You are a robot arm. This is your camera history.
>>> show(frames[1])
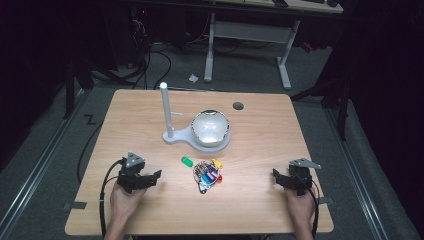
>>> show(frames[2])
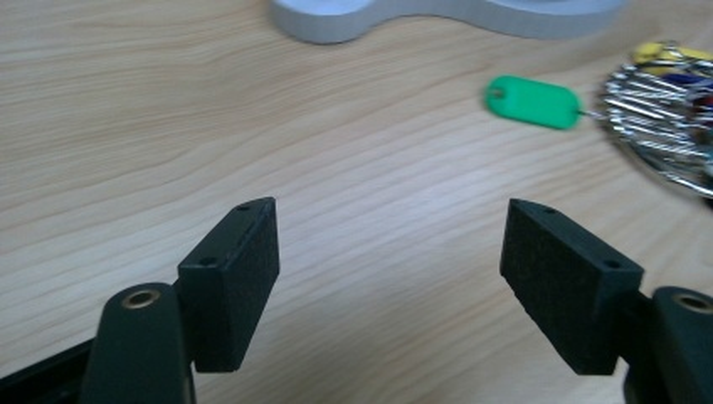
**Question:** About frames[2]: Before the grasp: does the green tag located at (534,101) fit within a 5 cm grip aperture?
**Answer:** yep

